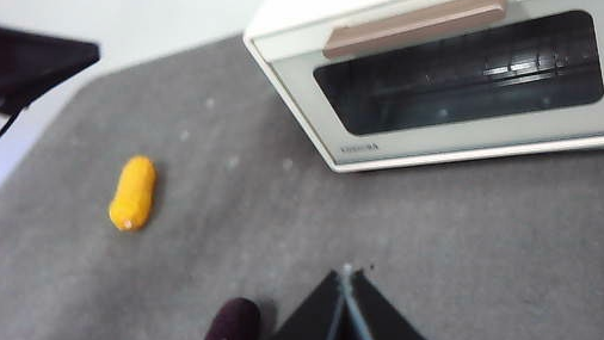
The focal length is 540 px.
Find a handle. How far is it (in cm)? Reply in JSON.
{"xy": [479, 10], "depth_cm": 34.9}
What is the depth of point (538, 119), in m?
0.445
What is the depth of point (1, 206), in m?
0.891
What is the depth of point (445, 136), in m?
0.486
